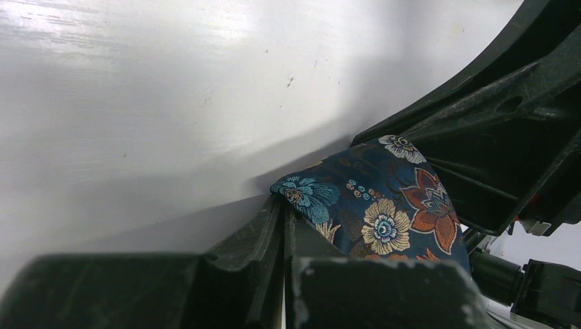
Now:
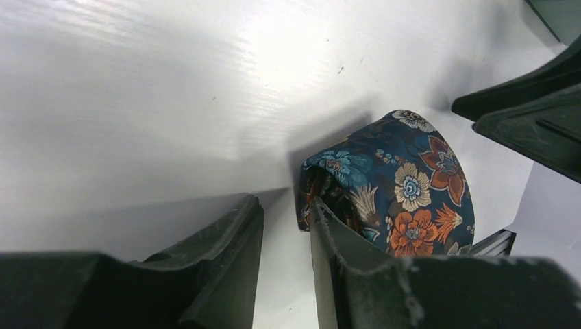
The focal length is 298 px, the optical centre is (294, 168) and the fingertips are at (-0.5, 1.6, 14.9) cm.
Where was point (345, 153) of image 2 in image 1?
[310, 180]
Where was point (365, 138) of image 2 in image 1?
[340, 164]
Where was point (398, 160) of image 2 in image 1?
[372, 195]
